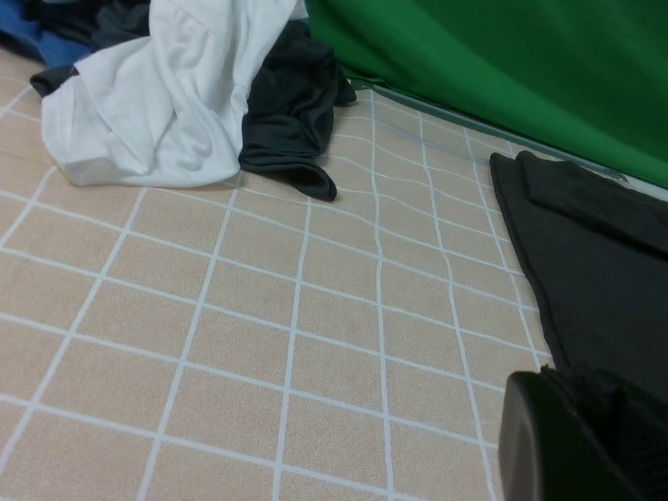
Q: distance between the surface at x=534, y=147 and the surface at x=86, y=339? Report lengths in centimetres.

50.5

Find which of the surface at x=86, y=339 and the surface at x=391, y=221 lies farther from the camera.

surface at x=391, y=221

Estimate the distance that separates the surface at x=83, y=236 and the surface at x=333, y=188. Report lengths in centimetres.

16.6

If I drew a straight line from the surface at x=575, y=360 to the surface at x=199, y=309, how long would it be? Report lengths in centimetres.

21.6

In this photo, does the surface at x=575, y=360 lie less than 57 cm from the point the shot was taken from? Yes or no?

yes

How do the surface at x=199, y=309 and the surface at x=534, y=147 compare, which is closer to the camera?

surface at x=199, y=309

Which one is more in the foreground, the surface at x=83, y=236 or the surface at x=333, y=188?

surface at x=83, y=236

